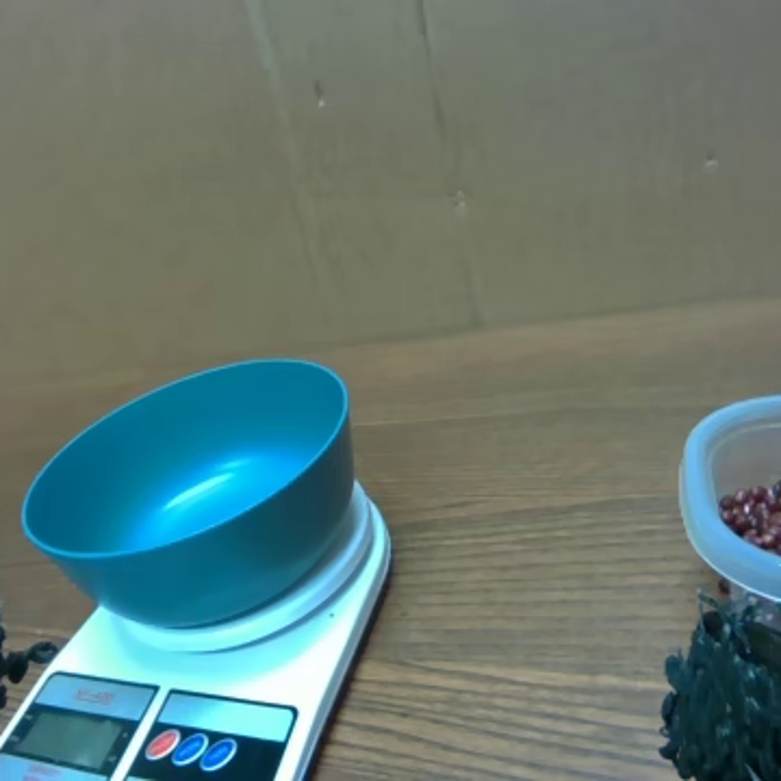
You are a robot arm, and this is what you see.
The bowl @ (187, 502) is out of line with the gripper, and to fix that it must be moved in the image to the right.
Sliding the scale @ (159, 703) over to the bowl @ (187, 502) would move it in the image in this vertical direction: up.
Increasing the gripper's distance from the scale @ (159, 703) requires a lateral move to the right.
